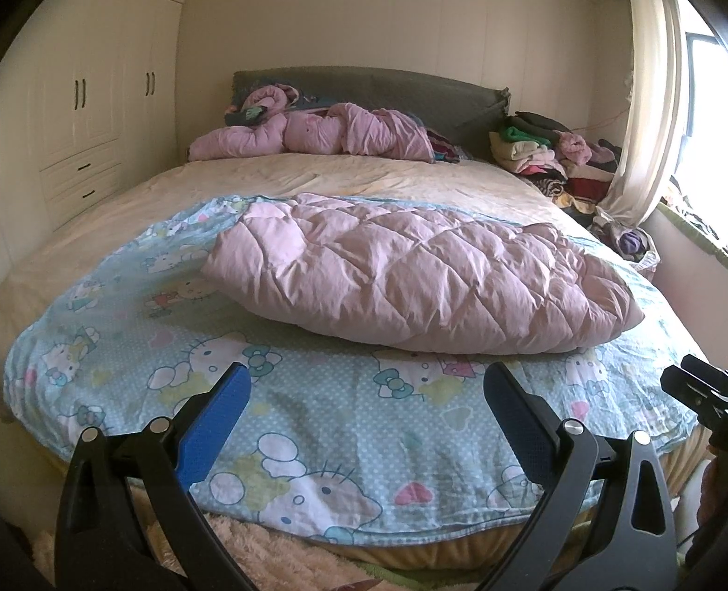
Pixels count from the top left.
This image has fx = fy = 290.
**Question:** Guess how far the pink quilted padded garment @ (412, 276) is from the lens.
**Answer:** 0.263 metres.

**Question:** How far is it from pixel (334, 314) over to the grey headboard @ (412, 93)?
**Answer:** 2.090 metres.

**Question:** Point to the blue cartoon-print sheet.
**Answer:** (347, 419)

